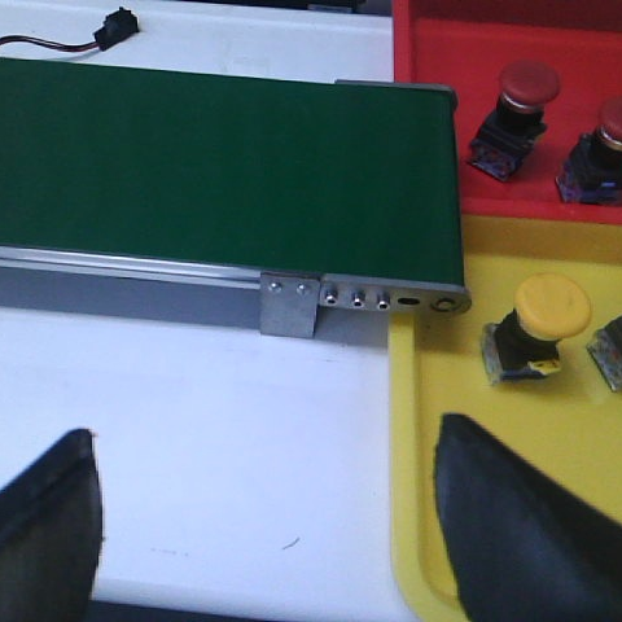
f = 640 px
1. Does the part of the yellow tray at pixel (605, 443) fall inside the right half of the frame?
yes
2. Would tapping the yellow tray at pixel (605, 443) from the right move it closer to the middle of the image?
yes
